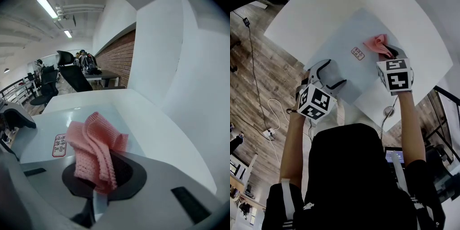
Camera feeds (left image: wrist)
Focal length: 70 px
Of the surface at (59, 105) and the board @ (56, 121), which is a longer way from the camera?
the surface at (59, 105)
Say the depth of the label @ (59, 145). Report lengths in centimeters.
10.1cm
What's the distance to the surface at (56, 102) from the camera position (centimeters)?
30.3cm
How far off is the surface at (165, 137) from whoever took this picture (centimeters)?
20.5cm
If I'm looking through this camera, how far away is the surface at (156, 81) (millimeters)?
340mm
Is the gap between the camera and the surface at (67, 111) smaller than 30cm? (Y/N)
Y
